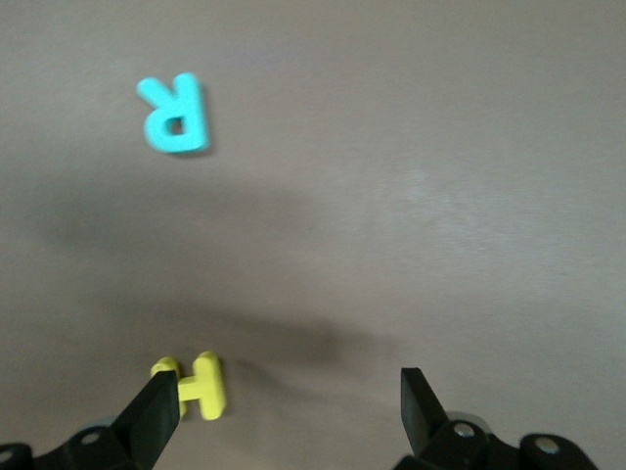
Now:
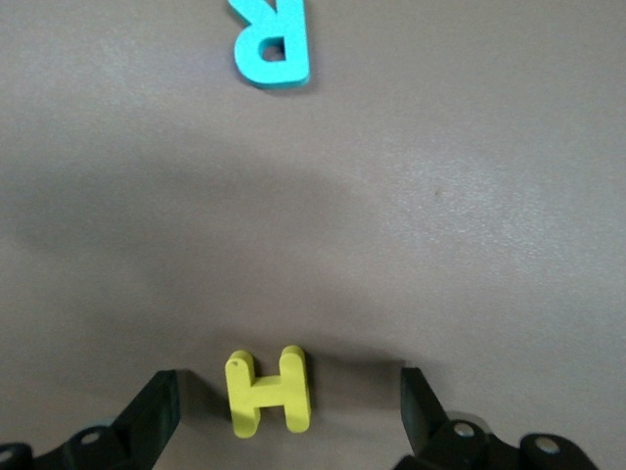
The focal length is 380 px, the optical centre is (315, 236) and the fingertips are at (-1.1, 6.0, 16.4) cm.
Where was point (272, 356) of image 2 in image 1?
[191, 360]
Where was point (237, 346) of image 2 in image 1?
[163, 353]
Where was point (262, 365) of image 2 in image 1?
[183, 368]
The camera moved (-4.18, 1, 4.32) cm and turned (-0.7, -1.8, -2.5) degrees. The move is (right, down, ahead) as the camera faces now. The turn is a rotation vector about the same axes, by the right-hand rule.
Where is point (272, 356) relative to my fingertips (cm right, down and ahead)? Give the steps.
Match in image 1: (191, 360)
Lens distortion: small
With the camera's turn undone = (191, 360) rotated by (0.7, 1.8, 2.5) degrees = (199, 349)
Shift in x = 199 − 272 = -73 px
Pixels from centre = 199 − 315 = -116 px
Depth = (focal length × move right − pixels from centre × move ahead) / shift = (380 × (-4.18) − (-116) × 4.32) / (-73) = (-1588.4 − (-501.12)) / (-73) = -1087.28 / (-73) = 14.9 cm
Right of the camera = (x − centre x) × depth / focal length = (272 − 315) × 14.9 / 380 = -1.7 cm
Down from the camera = (y − centre y) × depth / focal length = (356 − 236) × 14.9 / 380 = 4.7 cm
Offset = (right, down, depth) − fingertips = (-1.7, 4.7, 14.9) − (-1.1, 6.0, 16.4) = (-0.6, -1.3, -1.5) cm
Between the fingers? maybe
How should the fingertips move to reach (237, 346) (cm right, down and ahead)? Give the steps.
Match in image 1: (163, 353)
Lens distortion: small
With the camera's turn undone = (163, 353) rotated by (0.7, 1.8, 2.5) degrees = (172, 340)
Shift in x = 172 − 237 = -65 px
Pixels from centre = 172 − 315 = -143 px
Depth = (focal length × move right − pixels from centre × move ahead) / shift = (380 × (-4.18) − (-143) × 4.32) / (-65) = (-1588.4 − (-617.76)) / (-65) = -970.64 / (-65) = 14.9 cm
Right of the camera = (x − centre x) × depth / focal length = (237 − 315) × 14.9 / 380 = -3.1 cm
Down from the camera = (y − centre y) × depth / focal length = (346 − 236) × 14.9 / 380 = 4.3 cm
Offset = (right, down, depth) − fingertips = (-3.1, 4.3, 14.9) − (-1.1, 6.0, 16.4) = (-2.0, -1.7, -1.5) cm
Between the fingers? no
